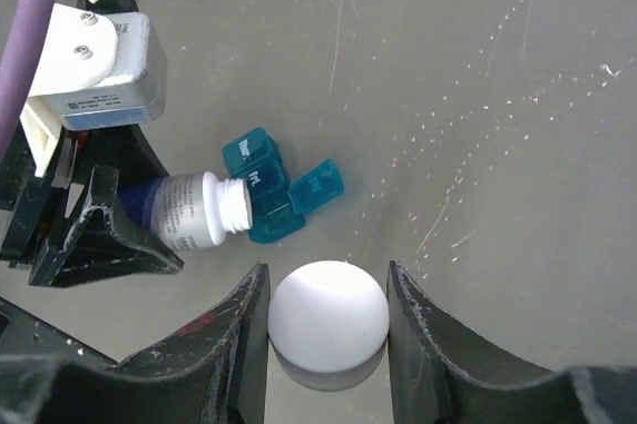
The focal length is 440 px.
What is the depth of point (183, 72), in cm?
42.1
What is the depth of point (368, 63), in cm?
35.5
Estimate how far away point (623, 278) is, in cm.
25.4
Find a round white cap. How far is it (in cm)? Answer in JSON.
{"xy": [329, 316], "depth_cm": 13.2}
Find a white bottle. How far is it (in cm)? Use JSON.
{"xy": [190, 210], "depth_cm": 27.5}
